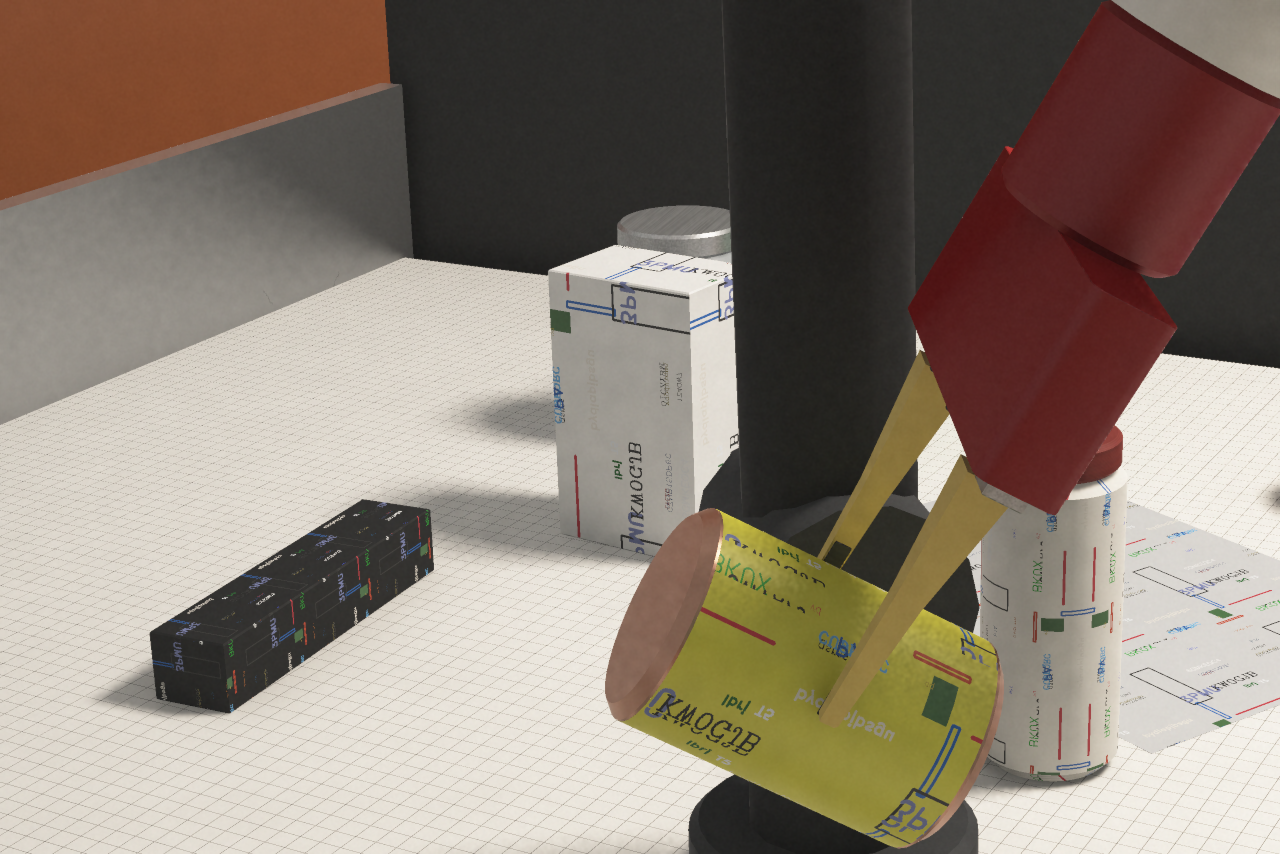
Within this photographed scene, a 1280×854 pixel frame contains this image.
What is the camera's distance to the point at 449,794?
104.1cm

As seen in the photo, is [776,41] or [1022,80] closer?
[776,41]

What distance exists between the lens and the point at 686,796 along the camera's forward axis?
1032 millimetres

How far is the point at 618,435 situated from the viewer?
4.199 feet

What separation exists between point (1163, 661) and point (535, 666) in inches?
11.84

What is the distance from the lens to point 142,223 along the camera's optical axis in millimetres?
1628

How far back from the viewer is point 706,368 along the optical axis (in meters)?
1.25

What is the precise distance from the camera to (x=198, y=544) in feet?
4.36

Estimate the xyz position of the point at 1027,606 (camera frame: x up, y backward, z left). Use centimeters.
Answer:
(-7.5, -100.5, -16.2)

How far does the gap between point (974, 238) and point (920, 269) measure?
0.94m

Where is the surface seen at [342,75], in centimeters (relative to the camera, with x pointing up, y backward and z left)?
(67.4, -460.5, 57.1)

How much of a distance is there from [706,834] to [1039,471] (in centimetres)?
31.0

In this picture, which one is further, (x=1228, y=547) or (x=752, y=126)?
(x=1228, y=547)

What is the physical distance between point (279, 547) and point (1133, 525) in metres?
0.47

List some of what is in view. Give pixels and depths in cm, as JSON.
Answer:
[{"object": "jar", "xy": [1059, 624], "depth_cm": 100.3}, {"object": "can", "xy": [768, 665], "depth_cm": 73.4}]

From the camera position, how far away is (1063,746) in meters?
1.02

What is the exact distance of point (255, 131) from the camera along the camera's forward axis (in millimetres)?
1718

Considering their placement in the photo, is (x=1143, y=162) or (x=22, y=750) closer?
(x=1143, y=162)
